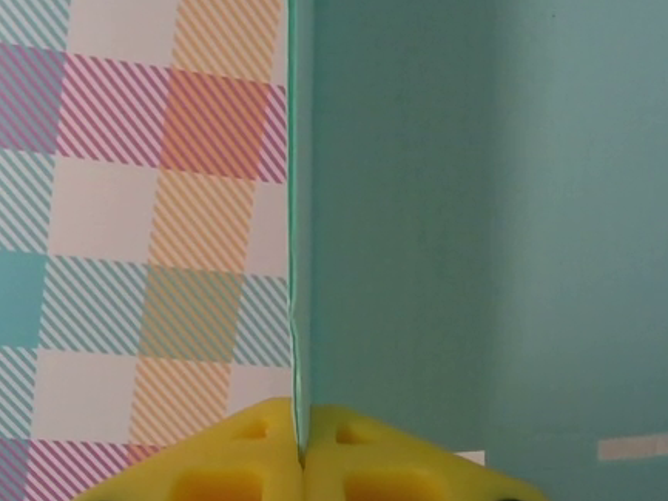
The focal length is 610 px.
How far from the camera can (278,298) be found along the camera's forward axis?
573mm

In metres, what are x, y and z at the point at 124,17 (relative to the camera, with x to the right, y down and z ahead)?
(-0.178, -0.198, 0.491)

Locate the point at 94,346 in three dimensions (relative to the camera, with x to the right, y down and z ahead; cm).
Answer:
(-21.8, 8.7, 54.5)

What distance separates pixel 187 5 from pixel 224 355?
31.8 cm

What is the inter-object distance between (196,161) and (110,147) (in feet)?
0.247

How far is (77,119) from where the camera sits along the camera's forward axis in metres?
0.501

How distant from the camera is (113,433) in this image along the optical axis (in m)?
0.566

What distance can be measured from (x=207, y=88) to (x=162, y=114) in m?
0.045

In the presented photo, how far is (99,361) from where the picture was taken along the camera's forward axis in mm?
549

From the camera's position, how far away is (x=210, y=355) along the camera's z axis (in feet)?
1.873

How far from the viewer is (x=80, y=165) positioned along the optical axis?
1.671 ft

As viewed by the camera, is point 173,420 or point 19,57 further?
point 173,420

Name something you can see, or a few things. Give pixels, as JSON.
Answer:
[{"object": "upright box panel", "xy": [525, 145]}]

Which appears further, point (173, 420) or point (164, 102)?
point (173, 420)

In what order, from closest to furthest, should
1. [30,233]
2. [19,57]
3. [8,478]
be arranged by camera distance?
1. [19,57]
2. [30,233]
3. [8,478]

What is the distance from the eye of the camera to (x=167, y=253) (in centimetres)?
54.2

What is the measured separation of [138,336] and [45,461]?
0.480ft

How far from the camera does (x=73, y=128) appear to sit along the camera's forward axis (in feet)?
1.645
